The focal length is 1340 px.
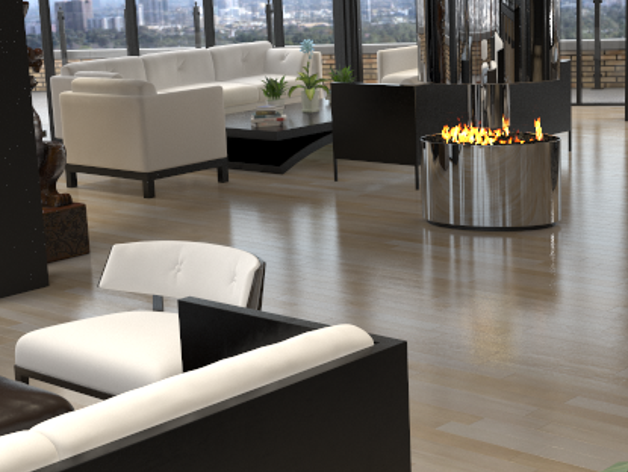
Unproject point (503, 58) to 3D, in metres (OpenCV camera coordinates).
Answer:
(1.11, -1.04, 7.85)

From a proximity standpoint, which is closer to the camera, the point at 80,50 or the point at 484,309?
the point at 484,309

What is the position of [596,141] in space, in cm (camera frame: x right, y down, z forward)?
(243, -81, 1153)

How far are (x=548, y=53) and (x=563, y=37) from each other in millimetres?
6354

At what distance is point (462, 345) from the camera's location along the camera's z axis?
5.82m

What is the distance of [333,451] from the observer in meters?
3.15

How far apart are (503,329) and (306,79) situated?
5850 millimetres

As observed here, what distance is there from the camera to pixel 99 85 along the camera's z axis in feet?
32.9

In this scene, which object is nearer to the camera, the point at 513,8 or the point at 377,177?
the point at 513,8

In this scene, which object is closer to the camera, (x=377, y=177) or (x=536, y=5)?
(x=536, y=5)

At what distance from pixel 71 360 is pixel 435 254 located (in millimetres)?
3416

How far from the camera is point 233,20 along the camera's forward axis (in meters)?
13.6

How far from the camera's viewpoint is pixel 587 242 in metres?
7.68

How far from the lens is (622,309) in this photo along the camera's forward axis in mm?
6267

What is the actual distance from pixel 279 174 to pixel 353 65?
14.8ft

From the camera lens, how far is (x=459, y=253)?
7.57 m

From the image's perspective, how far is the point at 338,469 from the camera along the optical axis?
317 centimetres

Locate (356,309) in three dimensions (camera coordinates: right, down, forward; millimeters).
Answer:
(206, 357, 6487)

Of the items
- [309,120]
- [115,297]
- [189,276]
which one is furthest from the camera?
[309,120]

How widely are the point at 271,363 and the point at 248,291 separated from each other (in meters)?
1.44

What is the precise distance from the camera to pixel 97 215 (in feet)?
30.3

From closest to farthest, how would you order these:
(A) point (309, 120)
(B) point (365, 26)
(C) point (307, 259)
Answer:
(C) point (307, 259)
(A) point (309, 120)
(B) point (365, 26)

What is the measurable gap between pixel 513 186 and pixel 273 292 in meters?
1.89
